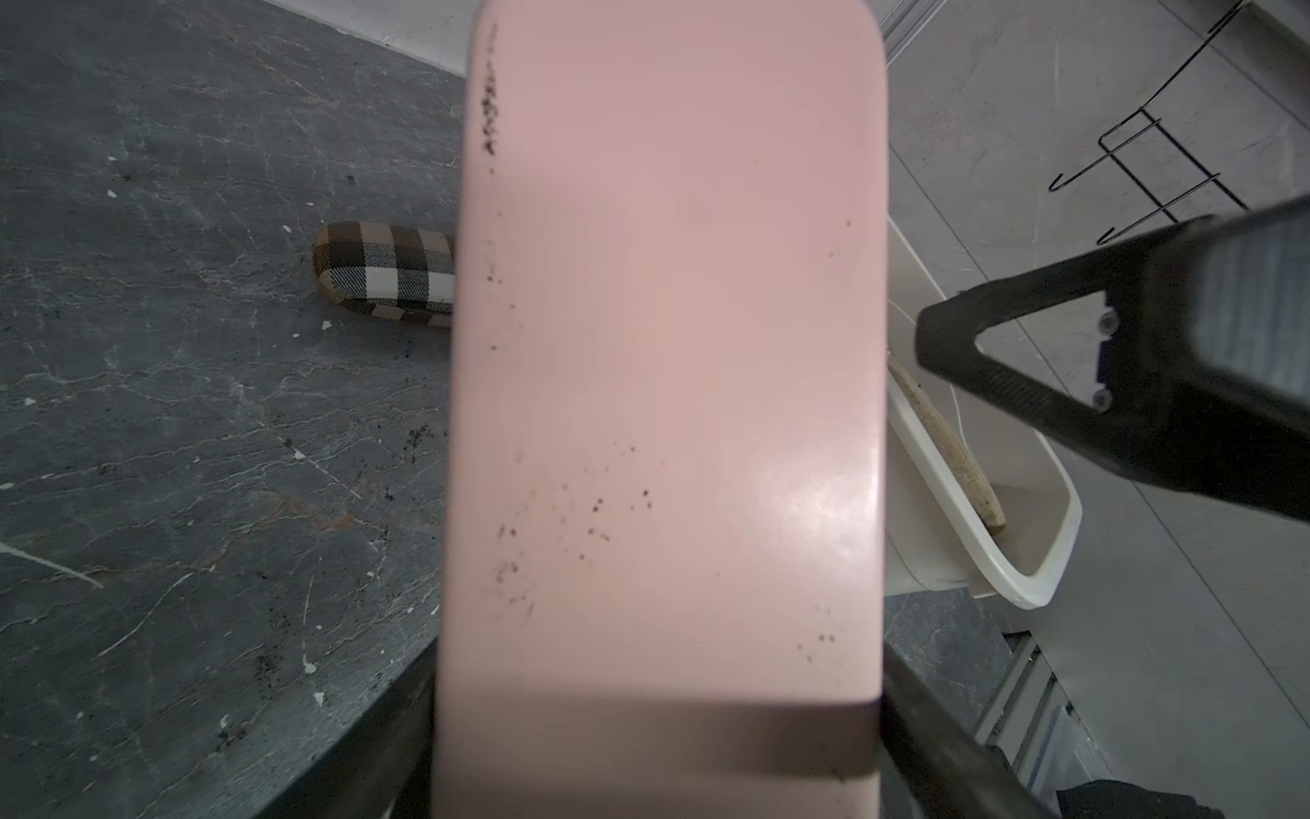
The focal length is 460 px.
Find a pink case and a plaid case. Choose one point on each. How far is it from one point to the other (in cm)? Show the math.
Pink case: pixel (662, 643), depth: about 6.8 cm
Plaid case: pixel (384, 268), depth: about 26.8 cm
Difference across the image: about 18.9 cm
Depth difference = 26.8 - 6.8 = 20.0 cm
Total distance = sqrt(difference across the image^2 + depth difference^2) = sqrt(18.9^2 + 20.0^2) = 27.5 cm
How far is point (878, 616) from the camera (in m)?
0.070
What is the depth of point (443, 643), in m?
0.068
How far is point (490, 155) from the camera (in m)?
0.067
